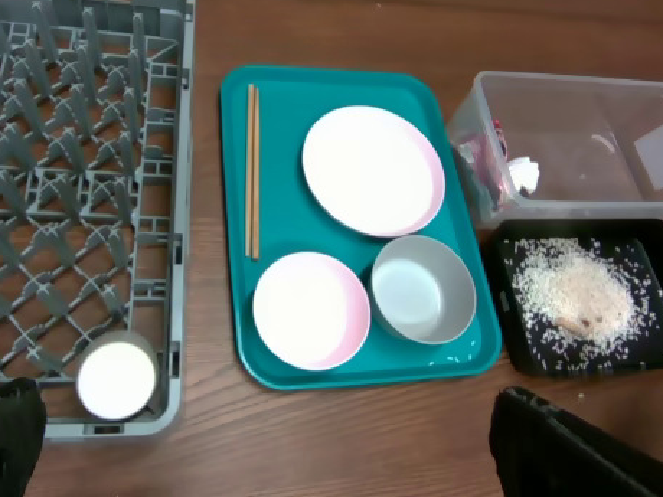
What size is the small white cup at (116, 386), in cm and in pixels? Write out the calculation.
Physical size ≈ 6.8 cm
Opposite edges: (116, 330), (116, 419)
Size in the image = 419 - 330 = 89 px
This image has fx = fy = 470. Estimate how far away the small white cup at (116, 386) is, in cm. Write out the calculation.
Distance = focal length · physical size / size in the image = 470 · 6.8 / 89 = 35.9 cm
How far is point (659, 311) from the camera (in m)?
0.604
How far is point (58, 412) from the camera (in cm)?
42.1
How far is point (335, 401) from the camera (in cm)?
48.5
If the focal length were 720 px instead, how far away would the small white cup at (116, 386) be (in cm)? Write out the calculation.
Distance = focal length · physical size / size in the image = 720 · 6.8 / 89 = 55.0 cm
